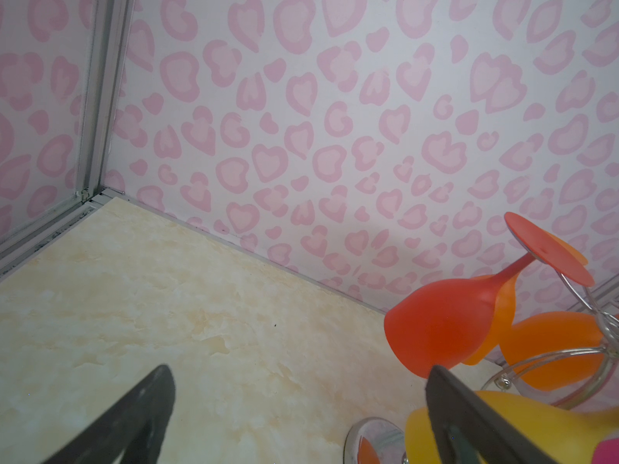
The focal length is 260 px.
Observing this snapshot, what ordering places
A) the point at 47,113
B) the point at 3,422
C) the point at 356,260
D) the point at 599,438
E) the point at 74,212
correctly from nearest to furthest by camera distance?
the point at 599,438 < the point at 3,422 < the point at 47,113 < the point at 74,212 < the point at 356,260

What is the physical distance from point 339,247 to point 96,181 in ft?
1.703

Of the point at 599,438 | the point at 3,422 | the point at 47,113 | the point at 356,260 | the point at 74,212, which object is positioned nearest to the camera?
the point at 599,438

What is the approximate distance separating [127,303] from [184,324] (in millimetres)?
82

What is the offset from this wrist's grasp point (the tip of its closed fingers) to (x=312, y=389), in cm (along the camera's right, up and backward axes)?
(1.0, -18.0, -31.3)

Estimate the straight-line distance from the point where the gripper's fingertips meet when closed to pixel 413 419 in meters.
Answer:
0.205

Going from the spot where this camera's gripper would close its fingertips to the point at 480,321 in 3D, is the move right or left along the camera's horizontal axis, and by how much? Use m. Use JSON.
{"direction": "right", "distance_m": 0.166}

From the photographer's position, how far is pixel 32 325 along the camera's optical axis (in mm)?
275

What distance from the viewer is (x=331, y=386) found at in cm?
42.8

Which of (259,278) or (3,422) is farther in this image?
(259,278)

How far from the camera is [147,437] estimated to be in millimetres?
78

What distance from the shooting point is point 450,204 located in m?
0.588

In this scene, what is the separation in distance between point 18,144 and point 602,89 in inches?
37.43

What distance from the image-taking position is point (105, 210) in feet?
1.465

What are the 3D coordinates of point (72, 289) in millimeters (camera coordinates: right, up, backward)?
(-310, -70, -324)

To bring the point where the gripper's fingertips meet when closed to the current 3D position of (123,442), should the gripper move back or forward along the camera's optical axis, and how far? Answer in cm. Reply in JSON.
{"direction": "back", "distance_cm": 2.7}

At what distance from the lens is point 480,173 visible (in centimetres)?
56.0

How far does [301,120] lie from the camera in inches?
19.05

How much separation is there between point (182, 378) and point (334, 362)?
259 mm

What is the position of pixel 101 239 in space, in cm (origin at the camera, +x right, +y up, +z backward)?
(-33.4, -1.1, -40.1)

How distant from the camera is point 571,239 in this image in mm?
647

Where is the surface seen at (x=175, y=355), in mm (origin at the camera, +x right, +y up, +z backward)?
(-178, -152, -333)

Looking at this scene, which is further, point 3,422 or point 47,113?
point 47,113

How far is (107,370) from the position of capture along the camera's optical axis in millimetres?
283

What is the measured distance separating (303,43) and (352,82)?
102mm

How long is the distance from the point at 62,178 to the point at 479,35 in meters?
0.753

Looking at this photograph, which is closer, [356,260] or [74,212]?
[74,212]
